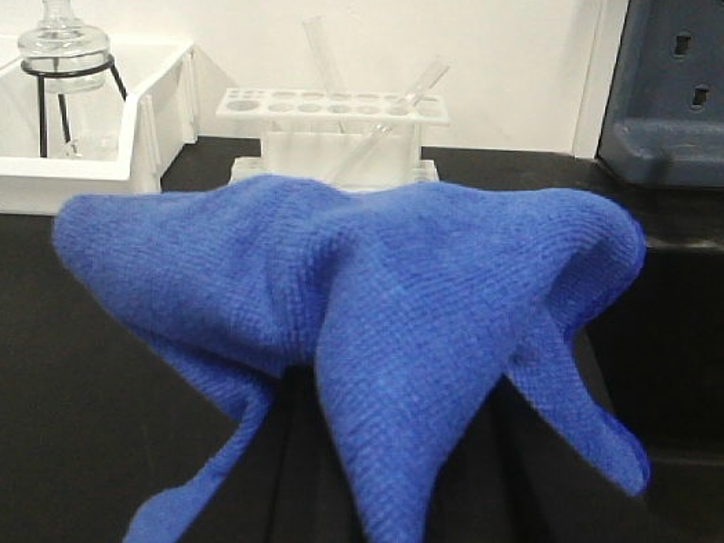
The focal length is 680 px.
**Which one is more distant from the lens: the surface at (x=129, y=406) or the surface at (x=608, y=15)?**
the surface at (x=608, y=15)

**Need depth of the surface at (x=621, y=372) from the camera. Answer in centimeters. Roughly is fine.**
~71 cm

**How far off is the surface at (x=426, y=417) from whoever took this picture, in centimeters? Roughly is fine.**
~9 cm

**Quick one: depth of the surface at (x=225, y=423), in centimeters? Roughly is fine.**
~45 cm

**Work out which of the surface at (x=18, y=125) and the surface at (x=525, y=498) is closer to the camera.**
the surface at (x=525, y=498)

**Between the surface at (x=426, y=417) and the surface at (x=225, y=423), how far is it, in centimeters? Roughly is fine.**
~38 cm

